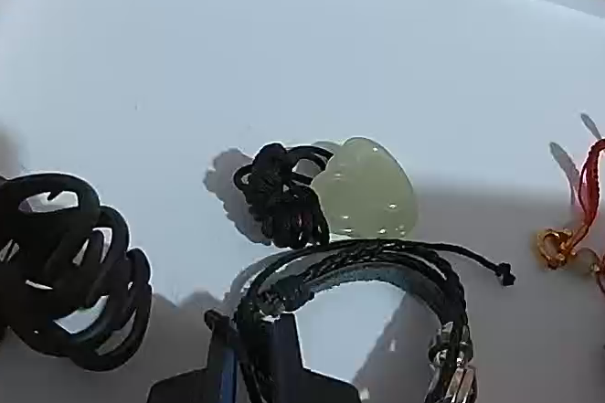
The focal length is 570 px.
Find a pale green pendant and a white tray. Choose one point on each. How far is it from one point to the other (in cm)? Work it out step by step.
Pale green pendant: at (366, 196), depth: about 16.2 cm
White tray: at (143, 26), depth: about 20.8 cm
Difference across the image: about 9.9 cm
Depth difference = 20.8 - 16.2 = 4.6 cm
Straight-line distance = sqrt(difference across the image^2 + depth difference^2) = sqrt(9.9^2 + 4.6^2) = 10.9 cm
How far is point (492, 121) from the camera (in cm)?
20.3
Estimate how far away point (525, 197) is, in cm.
18.4
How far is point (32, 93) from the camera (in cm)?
18.4
